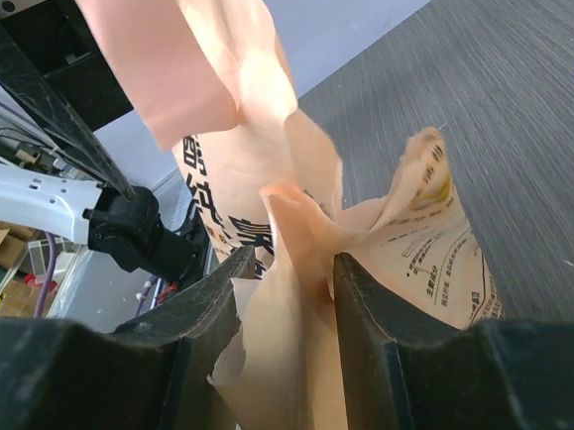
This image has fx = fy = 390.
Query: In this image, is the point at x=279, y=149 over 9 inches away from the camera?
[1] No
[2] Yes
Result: [1] No
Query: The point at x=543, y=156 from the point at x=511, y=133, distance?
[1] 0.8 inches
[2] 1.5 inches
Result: [2] 1.5 inches
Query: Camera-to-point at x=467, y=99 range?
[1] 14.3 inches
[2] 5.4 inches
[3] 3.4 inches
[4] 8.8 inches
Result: [1] 14.3 inches
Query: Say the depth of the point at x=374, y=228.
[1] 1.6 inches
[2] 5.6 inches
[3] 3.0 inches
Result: [2] 5.6 inches
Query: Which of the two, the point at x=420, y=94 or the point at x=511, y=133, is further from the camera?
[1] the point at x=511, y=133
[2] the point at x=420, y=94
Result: [2] the point at x=420, y=94
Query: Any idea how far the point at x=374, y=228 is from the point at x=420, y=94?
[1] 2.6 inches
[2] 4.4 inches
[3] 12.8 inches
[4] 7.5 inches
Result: [3] 12.8 inches
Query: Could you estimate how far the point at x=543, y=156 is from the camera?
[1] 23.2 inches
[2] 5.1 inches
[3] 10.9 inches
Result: [3] 10.9 inches
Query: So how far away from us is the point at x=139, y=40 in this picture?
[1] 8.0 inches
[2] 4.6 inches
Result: [2] 4.6 inches
